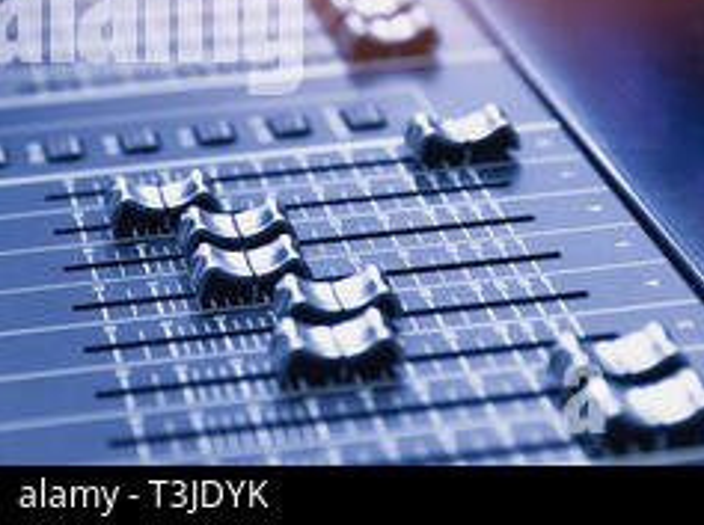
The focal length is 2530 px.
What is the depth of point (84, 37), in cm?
60.1
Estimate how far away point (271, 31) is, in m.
0.597
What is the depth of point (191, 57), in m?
0.589
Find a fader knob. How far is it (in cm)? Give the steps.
Pixel: (461, 137)
Opposite edges: (408, 140), (518, 134)
Span in the image = sqrt((518 - 408)^2 + (140 - 134)^2) = 110 px
Physical span: about 2.3 cm
Depth = focal length * physical span / span in the image = 2530 * 2.3 / 110 = 52.9 cm
